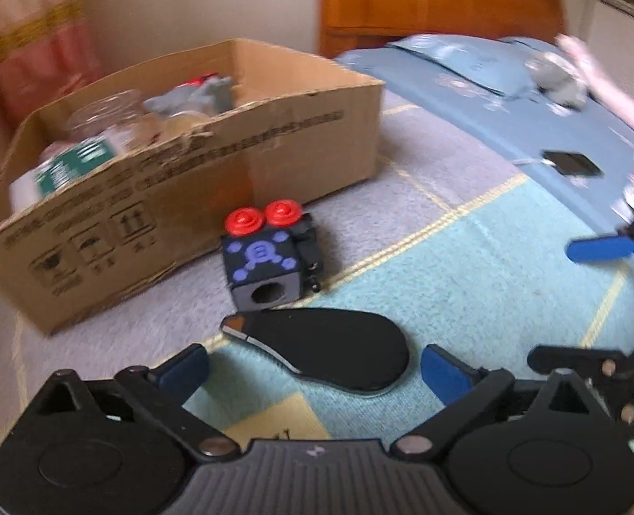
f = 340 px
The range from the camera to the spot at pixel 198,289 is 17.6 centimetres.
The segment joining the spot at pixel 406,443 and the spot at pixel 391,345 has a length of 8.4 centimetres.
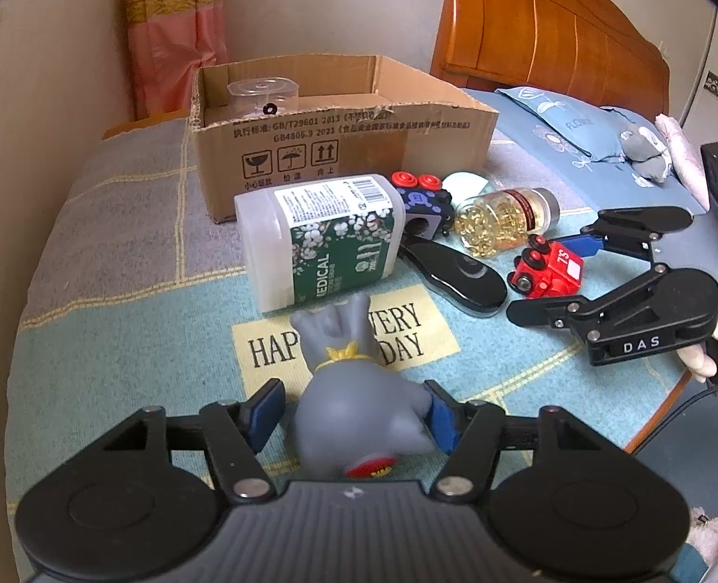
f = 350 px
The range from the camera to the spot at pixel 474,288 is 20.5 centimetres.
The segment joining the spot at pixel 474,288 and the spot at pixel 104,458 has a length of 20.1 centimetres.
